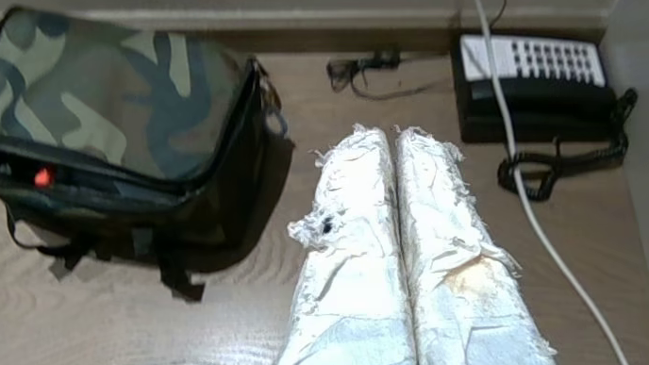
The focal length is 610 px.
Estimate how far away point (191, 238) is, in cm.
72.3
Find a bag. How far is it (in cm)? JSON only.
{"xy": [101, 91], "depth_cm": 67.0}
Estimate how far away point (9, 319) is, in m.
0.73
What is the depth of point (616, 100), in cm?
81.0
